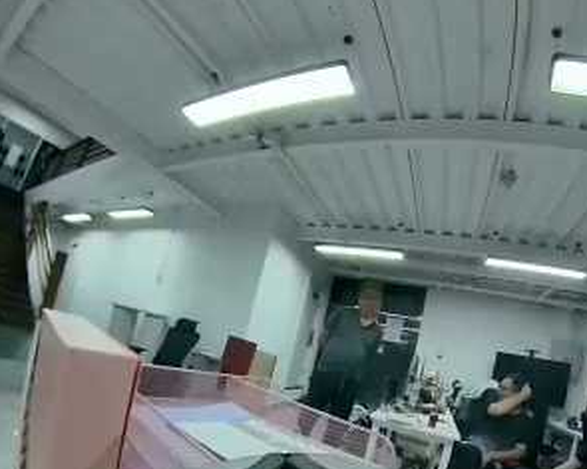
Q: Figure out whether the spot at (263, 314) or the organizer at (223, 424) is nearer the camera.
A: the organizer at (223, 424)
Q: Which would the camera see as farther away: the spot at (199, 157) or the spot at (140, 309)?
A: the spot at (140, 309)
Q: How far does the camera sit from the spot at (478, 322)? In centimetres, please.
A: 421 centimetres
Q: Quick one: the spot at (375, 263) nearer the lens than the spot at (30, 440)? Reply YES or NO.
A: NO
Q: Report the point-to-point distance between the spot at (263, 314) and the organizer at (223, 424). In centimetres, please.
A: 353 centimetres
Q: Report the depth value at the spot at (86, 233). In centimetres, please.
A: 532 centimetres
